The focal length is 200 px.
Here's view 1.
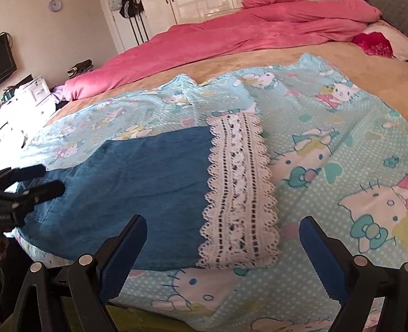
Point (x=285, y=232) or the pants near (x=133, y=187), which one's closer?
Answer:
point (x=285, y=232)
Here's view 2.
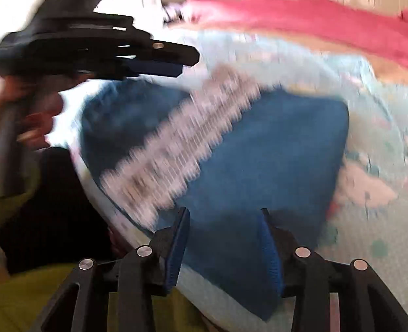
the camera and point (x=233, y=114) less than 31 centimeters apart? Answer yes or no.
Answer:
Yes.
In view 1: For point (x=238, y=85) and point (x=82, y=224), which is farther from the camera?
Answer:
point (x=238, y=85)
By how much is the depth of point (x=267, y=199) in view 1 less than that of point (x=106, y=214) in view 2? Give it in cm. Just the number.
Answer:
4.4
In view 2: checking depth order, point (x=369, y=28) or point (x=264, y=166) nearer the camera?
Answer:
point (x=264, y=166)
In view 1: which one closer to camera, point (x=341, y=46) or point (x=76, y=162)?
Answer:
point (x=76, y=162)
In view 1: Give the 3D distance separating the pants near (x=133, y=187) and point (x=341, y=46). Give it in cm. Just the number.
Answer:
95.8
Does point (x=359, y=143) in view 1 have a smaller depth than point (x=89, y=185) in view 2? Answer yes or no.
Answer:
Yes.
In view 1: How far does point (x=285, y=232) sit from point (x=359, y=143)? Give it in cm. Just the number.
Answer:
15.6
